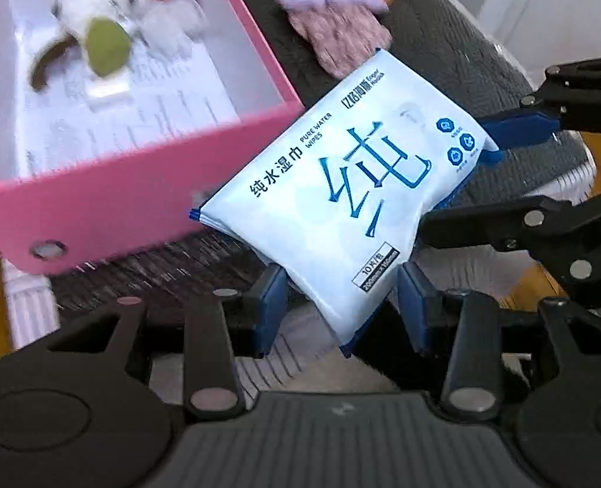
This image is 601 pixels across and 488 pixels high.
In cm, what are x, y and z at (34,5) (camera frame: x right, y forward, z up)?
(-28.1, 34.1, 22.6)

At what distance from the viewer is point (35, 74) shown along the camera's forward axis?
1.052ft

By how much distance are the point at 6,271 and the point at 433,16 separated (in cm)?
54.5

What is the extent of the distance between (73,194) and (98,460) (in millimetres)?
197

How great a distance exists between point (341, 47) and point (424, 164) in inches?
10.61

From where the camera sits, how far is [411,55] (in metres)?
0.439

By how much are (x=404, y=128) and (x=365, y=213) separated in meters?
0.043

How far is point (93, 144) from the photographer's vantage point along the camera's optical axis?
0.329m

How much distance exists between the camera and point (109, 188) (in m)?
0.224

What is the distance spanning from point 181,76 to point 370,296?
0.303m

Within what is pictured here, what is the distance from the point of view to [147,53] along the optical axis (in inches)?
15.02

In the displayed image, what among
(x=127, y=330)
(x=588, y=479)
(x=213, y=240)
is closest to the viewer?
(x=588, y=479)

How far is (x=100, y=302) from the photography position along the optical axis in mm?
281

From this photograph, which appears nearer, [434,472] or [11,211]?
[434,472]

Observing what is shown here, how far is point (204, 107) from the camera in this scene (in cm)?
36.2

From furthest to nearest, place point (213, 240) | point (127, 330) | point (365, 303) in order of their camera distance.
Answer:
point (213, 240)
point (365, 303)
point (127, 330)

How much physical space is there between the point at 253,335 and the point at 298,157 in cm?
9.4

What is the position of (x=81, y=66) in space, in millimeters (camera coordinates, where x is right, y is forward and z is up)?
(-215, 362, 160)

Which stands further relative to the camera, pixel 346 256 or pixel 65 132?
pixel 65 132

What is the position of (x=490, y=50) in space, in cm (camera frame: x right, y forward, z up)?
(23.6, 47.2, 23.5)

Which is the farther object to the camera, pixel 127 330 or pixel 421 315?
pixel 421 315

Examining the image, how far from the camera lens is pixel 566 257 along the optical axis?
0.127 m

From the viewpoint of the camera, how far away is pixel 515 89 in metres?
0.444
